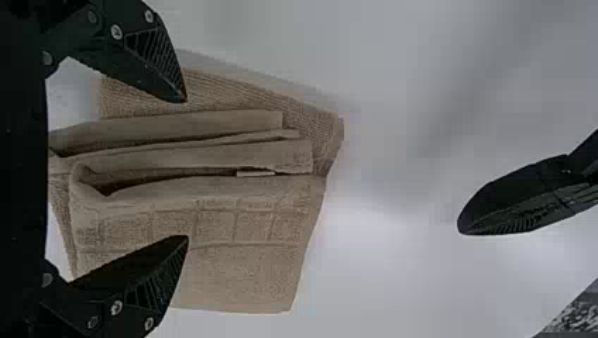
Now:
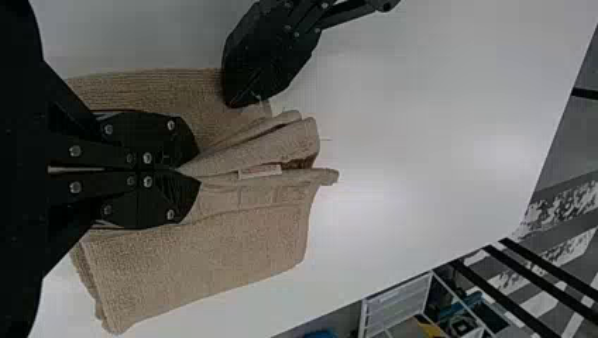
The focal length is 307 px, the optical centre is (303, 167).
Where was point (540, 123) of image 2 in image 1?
out of view
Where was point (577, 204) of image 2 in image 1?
[590, 320]
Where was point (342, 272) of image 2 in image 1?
[336, 318]
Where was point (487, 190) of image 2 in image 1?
[514, 292]
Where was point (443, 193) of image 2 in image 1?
[469, 280]
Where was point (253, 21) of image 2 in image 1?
moved
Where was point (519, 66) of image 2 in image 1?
out of view
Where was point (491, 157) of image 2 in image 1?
[534, 262]
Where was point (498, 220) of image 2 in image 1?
[512, 324]
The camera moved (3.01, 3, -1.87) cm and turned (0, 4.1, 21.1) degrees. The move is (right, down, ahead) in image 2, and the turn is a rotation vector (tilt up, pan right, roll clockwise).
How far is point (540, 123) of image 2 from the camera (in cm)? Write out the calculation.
Same point in image 1: out of view, so can't triangulate
Depth: about 49.1 cm
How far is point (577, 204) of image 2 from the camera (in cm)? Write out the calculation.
Same point in image 1: (590, 320)
Lens distortion: small
With the camera's turn undone = (590, 320) rotated by (0, -4.1, -21.1) degrees = (584, 208)
Disparity in x = 584 - 577 = 7 px, too small to triangulate
Depth: about 284.9 cm
